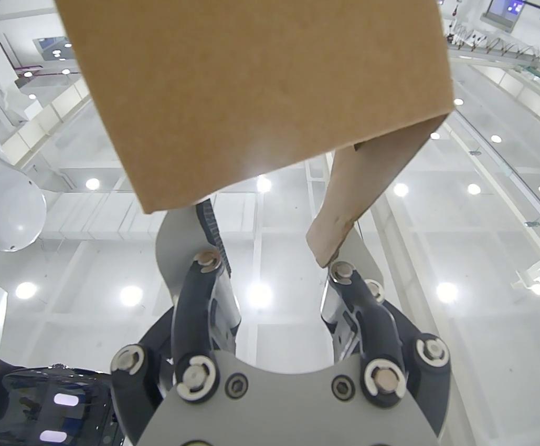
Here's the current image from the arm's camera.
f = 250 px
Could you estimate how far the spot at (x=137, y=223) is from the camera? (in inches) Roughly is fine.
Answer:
212
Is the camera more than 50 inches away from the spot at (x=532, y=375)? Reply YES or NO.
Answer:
YES
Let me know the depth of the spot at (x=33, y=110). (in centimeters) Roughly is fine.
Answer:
562
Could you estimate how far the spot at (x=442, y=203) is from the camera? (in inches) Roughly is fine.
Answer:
156
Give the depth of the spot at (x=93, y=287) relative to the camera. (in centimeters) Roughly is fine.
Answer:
462
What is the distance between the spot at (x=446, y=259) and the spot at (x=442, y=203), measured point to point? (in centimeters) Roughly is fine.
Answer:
105
